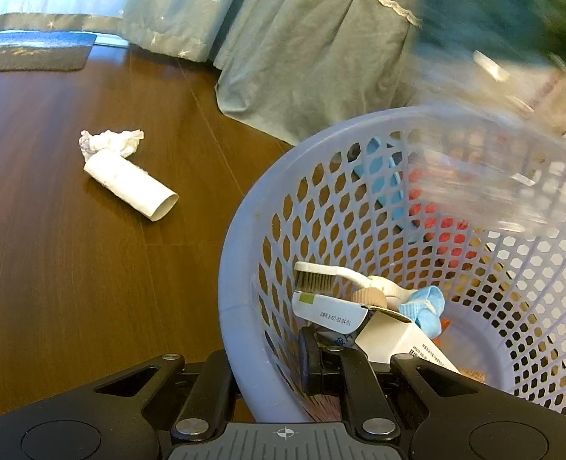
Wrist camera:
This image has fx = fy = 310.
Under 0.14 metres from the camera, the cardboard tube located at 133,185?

No

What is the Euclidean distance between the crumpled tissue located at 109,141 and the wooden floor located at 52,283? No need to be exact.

0.20 metres

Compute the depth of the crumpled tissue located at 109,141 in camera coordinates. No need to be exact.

0.33 metres

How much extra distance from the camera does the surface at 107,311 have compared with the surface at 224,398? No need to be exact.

0.15 metres

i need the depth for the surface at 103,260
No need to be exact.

0.25 metres

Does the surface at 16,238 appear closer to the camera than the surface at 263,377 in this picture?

No

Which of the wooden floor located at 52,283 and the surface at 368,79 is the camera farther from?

The surface at 368,79

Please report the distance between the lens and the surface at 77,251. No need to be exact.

0.24 metres

